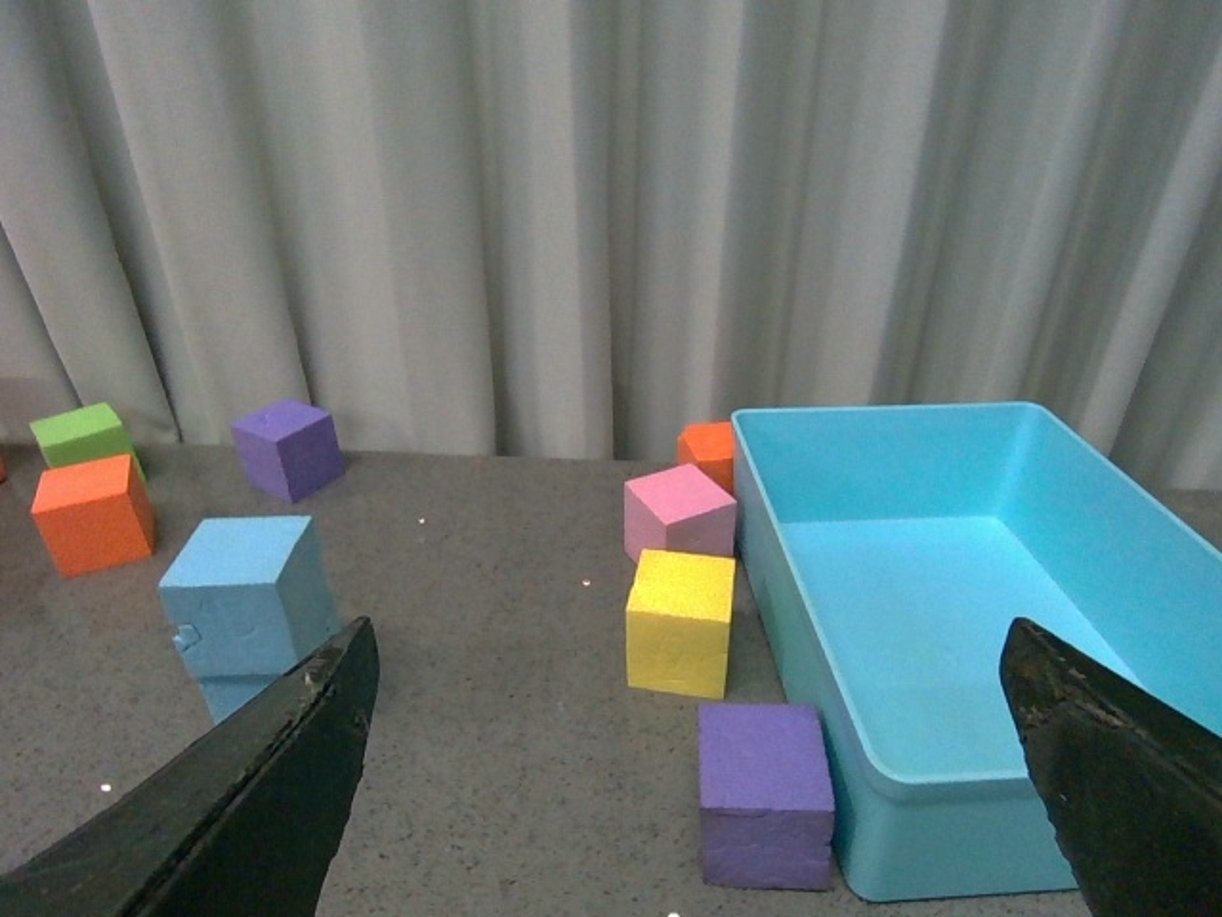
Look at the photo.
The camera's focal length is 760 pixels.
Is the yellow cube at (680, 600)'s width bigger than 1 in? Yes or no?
Yes
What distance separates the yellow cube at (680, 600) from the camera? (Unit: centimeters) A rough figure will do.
44 cm
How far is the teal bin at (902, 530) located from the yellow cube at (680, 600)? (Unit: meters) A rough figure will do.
0.26 m
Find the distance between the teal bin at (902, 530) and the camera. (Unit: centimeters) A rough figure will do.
61 cm
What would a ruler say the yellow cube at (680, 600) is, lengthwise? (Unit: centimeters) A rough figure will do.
8 cm
